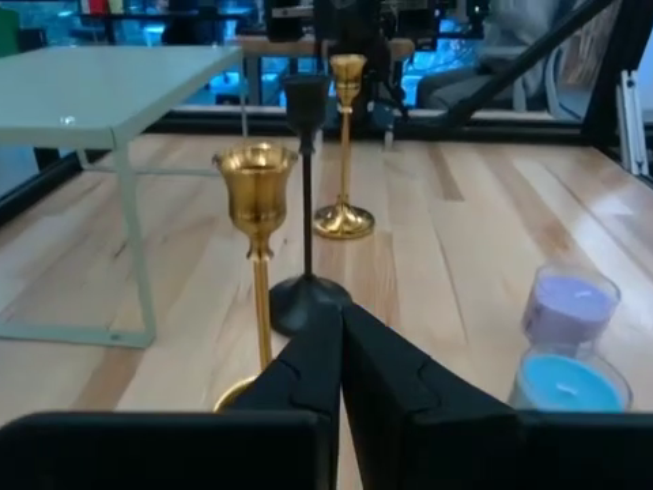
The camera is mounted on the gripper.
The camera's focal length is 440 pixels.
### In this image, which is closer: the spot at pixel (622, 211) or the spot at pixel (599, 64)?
the spot at pixel (622, 211)

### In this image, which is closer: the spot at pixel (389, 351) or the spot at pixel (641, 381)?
the spot at pixel (389, 351)

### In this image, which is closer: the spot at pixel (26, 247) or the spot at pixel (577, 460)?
the spot at pixel (577, 460)

